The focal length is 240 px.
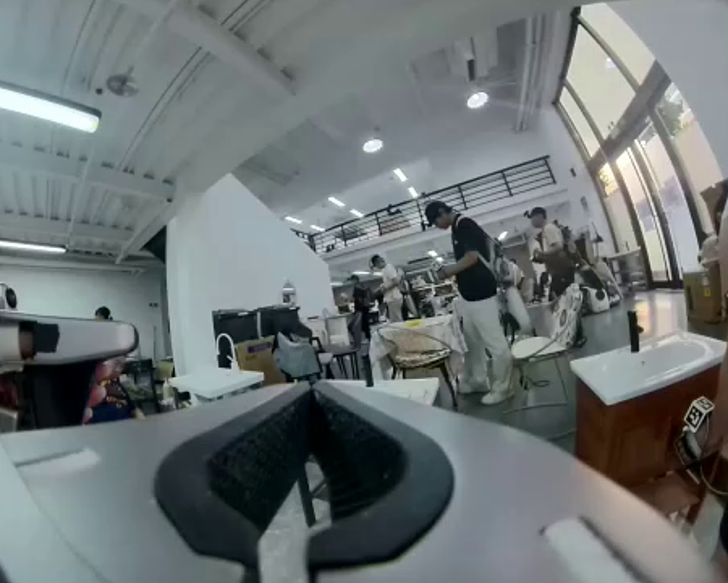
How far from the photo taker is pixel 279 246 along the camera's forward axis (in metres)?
4.356

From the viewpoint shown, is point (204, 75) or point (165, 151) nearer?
point (204, 75)

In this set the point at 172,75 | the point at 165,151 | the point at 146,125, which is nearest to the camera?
the point at 172,75

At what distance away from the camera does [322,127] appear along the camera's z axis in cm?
565.3

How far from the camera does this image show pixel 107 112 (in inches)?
36.47

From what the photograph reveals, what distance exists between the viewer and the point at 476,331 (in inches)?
76.96

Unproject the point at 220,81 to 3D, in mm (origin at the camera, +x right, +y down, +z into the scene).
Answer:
(-947, -1475, 1159)

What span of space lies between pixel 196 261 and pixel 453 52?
557.4 cm

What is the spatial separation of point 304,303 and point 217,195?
2632 millimetres

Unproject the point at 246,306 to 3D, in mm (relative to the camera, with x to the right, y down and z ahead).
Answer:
(-1696, 252, 3307)

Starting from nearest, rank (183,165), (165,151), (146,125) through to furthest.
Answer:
(146,125)
(165,151)
(183,165)

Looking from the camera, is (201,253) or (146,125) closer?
(146,125)

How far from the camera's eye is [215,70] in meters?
1.057

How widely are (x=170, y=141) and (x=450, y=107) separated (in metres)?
6.687

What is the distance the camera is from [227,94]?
4.202ft

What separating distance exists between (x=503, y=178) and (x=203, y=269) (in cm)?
703.5

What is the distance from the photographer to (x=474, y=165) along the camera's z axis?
6.317m

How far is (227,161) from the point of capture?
1782 mm

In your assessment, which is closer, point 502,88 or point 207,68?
point 207,68

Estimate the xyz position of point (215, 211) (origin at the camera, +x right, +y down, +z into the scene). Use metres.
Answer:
(-2.147, -1.165, 3.033)

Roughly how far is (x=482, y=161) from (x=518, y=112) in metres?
1.625

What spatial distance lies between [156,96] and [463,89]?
6587 millimetres

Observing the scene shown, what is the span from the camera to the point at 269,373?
252.0cm
